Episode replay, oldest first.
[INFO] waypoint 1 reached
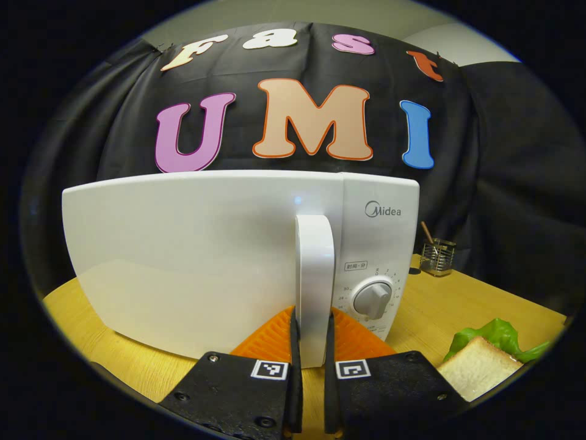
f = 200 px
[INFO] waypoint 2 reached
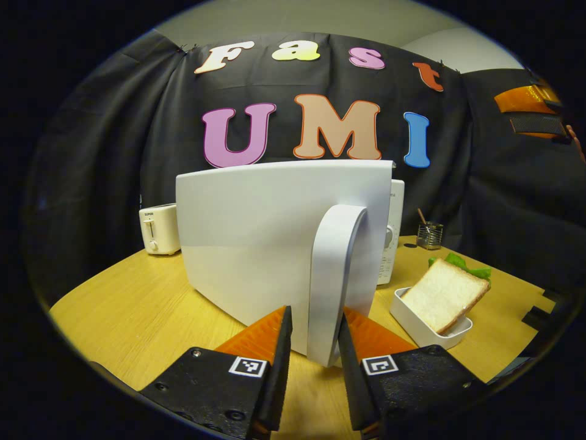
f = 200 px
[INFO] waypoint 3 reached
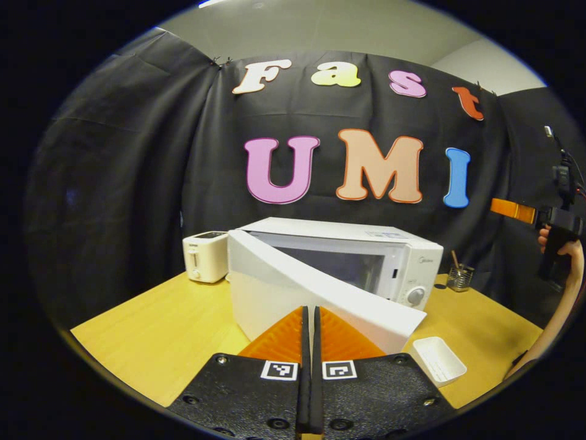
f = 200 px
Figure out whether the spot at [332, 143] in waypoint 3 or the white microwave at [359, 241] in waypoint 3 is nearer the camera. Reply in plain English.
Pretty sure it's the white microwave at [359, 241] in waypoint 3.
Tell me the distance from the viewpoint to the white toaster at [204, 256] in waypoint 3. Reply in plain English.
555 millimetres, roughly.
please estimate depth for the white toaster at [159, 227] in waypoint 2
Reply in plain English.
Depth: 483 millimetres.
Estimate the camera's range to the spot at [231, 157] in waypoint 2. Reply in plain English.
Roughly 681 millimetres.
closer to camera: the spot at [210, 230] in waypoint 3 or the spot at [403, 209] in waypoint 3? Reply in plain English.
I'd say the spot at [403, 209] in waypoint 3.
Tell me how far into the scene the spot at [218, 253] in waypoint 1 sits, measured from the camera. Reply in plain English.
134 millimetres or so.
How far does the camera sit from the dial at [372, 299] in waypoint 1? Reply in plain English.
I'd estimate 142 millimetres.
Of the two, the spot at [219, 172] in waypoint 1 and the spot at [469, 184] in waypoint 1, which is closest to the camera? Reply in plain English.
The spot at [219, 172] in waypoint 1 is closer.
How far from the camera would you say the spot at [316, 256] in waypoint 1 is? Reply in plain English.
About 105 millimetres.
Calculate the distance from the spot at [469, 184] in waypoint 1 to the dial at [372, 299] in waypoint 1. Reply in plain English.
It comes to 794 millimetres.
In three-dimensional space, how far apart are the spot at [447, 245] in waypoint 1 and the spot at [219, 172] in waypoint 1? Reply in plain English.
Roughly 561 millimetres.
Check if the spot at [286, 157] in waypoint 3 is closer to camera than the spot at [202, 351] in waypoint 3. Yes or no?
No.
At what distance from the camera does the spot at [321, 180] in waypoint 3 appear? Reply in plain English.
It's 685 millimetres away.
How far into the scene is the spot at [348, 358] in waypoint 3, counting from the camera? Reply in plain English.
Looks like 71 millimetres.
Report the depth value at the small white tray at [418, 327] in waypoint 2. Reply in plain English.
Maybe 178 millimetres.
